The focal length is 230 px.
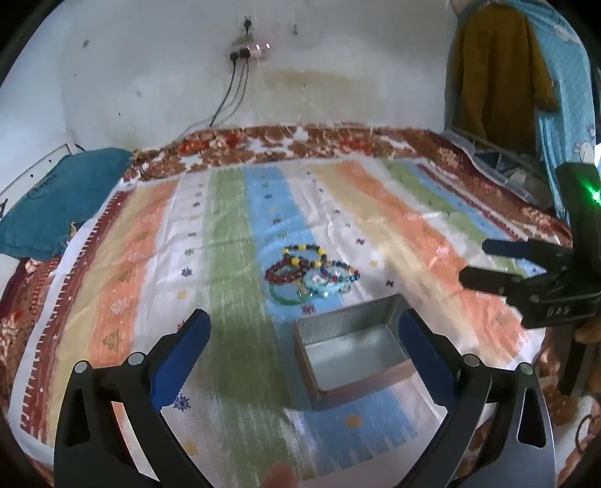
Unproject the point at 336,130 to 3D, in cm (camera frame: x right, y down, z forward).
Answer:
(14.9, -55.2, 97.5)

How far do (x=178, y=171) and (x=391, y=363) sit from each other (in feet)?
2.786

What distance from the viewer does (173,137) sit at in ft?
2.740

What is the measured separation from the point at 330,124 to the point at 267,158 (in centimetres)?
42.2

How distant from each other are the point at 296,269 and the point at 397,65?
120.1cm

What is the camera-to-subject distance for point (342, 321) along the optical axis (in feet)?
0.888

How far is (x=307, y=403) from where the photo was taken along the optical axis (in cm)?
21.8

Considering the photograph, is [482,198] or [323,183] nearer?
[323,183]

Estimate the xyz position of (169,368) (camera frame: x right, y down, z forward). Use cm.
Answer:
(-4.9, 4.4, 6.6)

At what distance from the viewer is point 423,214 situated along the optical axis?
564 mm

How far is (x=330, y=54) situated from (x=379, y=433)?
4.074 feet

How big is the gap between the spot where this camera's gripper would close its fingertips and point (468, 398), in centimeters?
9.9

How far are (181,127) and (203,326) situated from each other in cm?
104.9

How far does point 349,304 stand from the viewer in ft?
1.116

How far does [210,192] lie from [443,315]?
616 millimetres

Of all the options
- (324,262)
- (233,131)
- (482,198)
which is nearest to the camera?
(324,262)

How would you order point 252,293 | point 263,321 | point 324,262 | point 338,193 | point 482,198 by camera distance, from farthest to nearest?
point 482,198
point 338,193
point 324,262
point 252,293
point 263,321

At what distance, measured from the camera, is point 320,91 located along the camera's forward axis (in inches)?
35.26

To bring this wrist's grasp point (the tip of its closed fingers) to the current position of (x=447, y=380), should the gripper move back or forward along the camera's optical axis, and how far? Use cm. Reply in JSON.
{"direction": "back", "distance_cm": 7.1}

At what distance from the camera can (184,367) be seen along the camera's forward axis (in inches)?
3.01

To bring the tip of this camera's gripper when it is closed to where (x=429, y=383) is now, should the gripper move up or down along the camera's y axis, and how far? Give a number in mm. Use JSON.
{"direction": "down", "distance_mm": 18}

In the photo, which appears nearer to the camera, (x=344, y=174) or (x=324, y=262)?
(x=324, y=262)

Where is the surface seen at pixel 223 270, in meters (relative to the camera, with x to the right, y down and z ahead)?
(-0.141, 0.039, 0.382)

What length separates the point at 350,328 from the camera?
287mm

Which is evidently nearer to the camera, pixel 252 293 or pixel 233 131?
pixel 252 293

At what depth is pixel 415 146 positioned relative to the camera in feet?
3.217

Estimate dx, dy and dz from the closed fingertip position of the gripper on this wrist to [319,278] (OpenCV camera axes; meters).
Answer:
(0.024, 0.014, 0.233)
